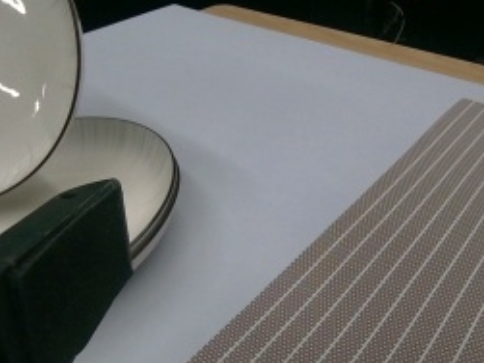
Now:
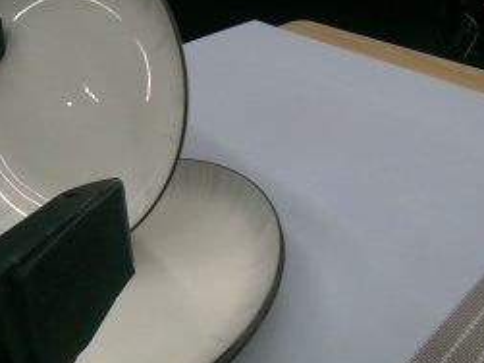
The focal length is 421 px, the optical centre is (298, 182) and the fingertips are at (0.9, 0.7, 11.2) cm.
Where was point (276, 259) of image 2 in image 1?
[167, 189]
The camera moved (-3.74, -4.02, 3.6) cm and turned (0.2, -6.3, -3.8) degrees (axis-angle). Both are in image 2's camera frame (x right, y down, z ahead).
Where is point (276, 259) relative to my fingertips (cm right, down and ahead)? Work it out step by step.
In image 1: (167, 189)
Lens distortion: small
Corrected for the turn = (167, 189) rotated by (-0.2, 6.3, 3.8) degrees = (216, 183)
Disparity in y = 183 - 259 = -76 px
Pixels from centre = 183 - 182 = 1 px
Depth = (focal length * move down - pixels from centre * move ahead) / disparity = (421 * (-4.02) - 1 * 3.6) / (-76) = (-1692.42 - 3.6) / (-76) = -1696.02 / (-76) = 22.3 cm
Right of the camera = (x - centre x) * depth / focal length = (276 - 298) * 22.3 / 421 = -1.2 cm
Down from the camera = (y - centre y) * depth / focal length = (259 - 182) * 22.3 / 421 = 4.1 cm
Offset = (right, down, depth) - fingertips = (-1.2, 4.1, 22.3) - (0.9, 0.7, 11.2) = (-2.1, 3.4, 11.1) cm
Between the fingers? no
